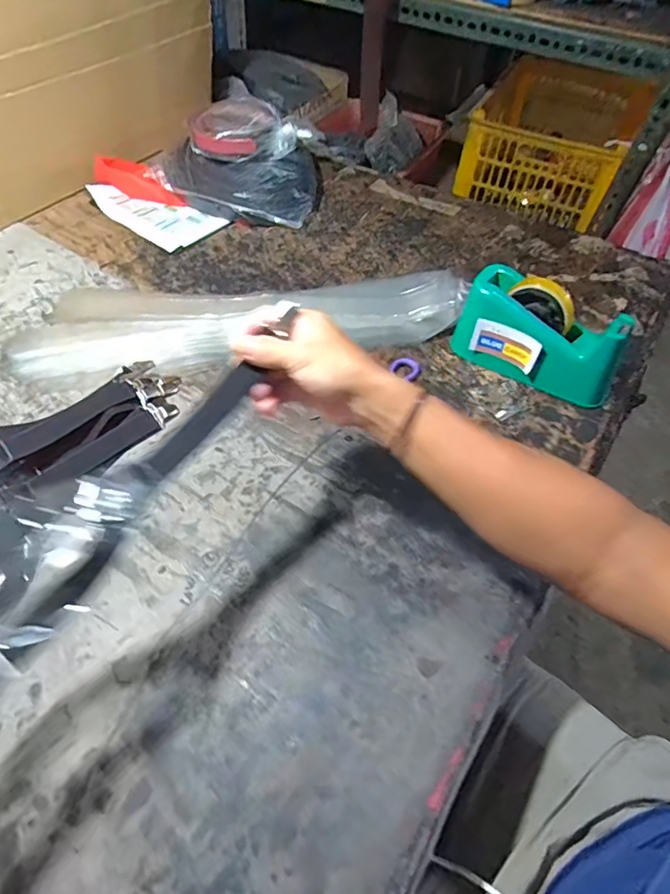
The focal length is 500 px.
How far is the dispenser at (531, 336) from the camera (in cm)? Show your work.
Edge pixels: (464, 303), (618, 366)
Real size ≈ 20.8 cm
Size in pixels = √((618 − 464)² + (366 − 303)²) = 166 px
Distance = focal length × real size / size in pixels = 500 × 20.8 / 166 = 62.7 cm
